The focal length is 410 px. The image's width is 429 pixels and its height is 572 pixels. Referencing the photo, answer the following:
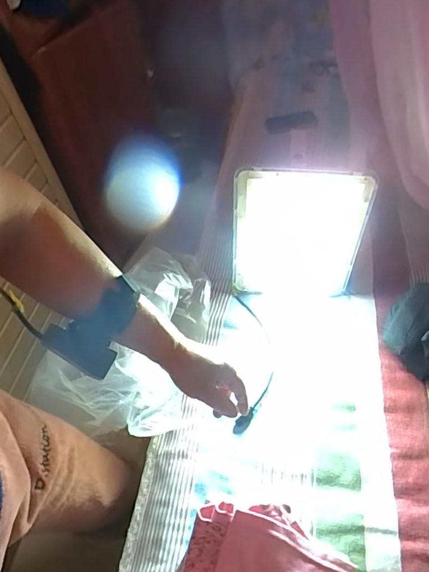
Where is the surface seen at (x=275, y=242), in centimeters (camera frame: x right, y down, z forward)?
(11.7, -8.0, 76.8)

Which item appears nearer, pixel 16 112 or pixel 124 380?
pixel 124 380

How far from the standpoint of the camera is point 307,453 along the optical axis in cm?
60.8

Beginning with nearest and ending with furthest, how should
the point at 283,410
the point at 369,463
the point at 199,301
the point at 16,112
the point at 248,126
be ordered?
the point at 369,463 < the point at 283,410 < the point at 199,301 < the point at 16,112 < the point at 248,126

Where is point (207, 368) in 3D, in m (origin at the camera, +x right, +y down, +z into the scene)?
(-0.008, 0.094, 0.458)

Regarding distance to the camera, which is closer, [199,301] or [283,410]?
[283,410]

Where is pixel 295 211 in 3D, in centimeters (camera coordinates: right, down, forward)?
(14.0, -12.7, 70.3)

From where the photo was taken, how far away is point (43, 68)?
1251mm

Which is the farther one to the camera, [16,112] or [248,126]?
[248,126]

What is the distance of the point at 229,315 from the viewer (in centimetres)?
79.8

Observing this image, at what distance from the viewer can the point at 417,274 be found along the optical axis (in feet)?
2.744

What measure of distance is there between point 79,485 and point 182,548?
0.169 meters

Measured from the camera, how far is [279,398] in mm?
664

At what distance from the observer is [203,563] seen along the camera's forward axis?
17.72 inches

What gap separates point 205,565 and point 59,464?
21.8 cm

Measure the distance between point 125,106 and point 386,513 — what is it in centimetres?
133.4

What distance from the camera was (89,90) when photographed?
1.319m

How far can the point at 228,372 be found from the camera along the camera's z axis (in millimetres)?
472

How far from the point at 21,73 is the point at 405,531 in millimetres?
1242

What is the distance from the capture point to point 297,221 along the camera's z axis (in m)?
0.720

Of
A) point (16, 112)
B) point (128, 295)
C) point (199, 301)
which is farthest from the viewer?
point (16, 112)

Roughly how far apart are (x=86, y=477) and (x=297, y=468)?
31.5 centimetres

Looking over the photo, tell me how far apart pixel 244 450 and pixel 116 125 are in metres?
1.131
